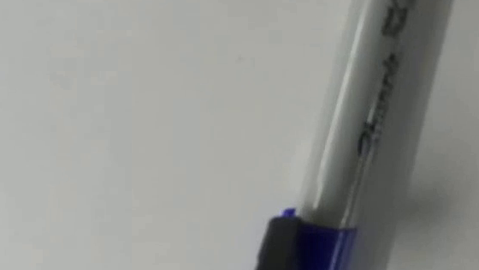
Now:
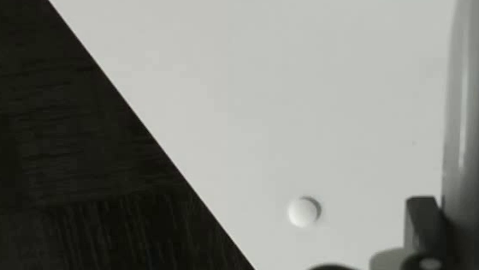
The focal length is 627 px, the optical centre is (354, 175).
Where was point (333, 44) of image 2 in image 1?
out of view
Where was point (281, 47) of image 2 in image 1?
out of view
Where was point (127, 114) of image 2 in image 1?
out of view
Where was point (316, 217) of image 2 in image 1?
out of view
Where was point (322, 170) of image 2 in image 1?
out of view
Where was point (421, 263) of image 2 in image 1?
on the gripper
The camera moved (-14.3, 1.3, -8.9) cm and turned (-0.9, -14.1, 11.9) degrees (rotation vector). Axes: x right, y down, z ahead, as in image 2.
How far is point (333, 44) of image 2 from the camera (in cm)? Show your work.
Match in image 1: out of view, so can't triangulate
Depth ≈ 25.8 cm
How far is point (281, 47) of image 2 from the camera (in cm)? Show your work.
Match in image 1: out of view, so can't triangulate
Depth ≈ 25.8 cm
